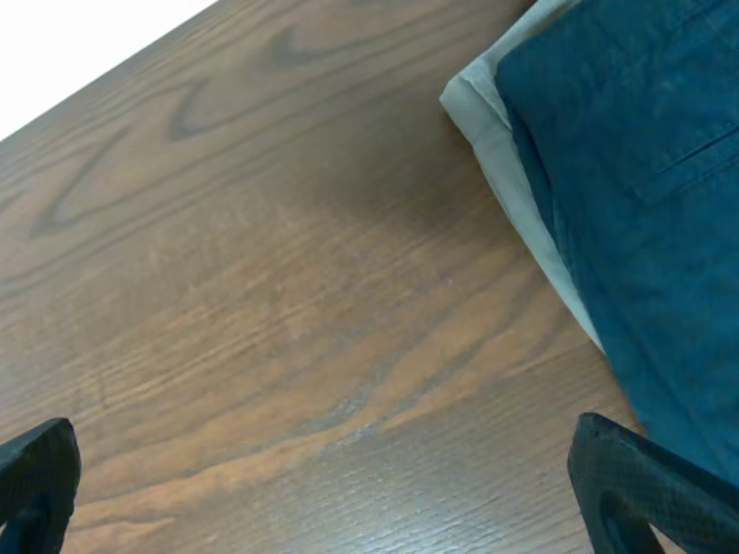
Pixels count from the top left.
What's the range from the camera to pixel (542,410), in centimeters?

26.8 centimeters

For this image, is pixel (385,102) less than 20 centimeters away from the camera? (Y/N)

N

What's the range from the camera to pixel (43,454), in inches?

3.3 inches

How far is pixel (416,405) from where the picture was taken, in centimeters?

28.2 centimeters

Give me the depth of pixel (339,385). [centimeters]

29.3 centimeters

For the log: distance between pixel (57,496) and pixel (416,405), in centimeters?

21.4 centimeters

